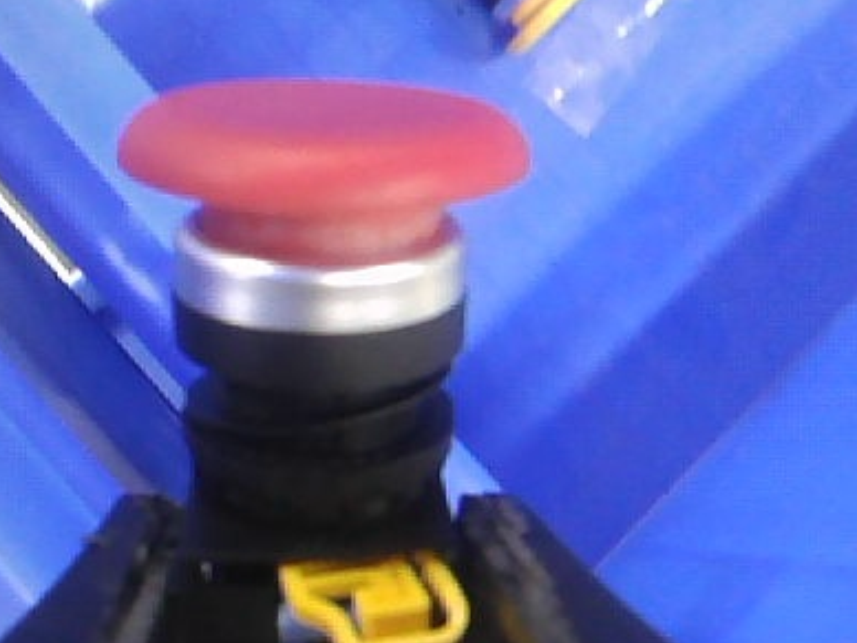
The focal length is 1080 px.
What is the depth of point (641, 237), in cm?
37.5
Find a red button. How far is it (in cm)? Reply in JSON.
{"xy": [305, 171], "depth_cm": 9.4}
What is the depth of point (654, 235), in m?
0.376
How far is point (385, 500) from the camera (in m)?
0.106
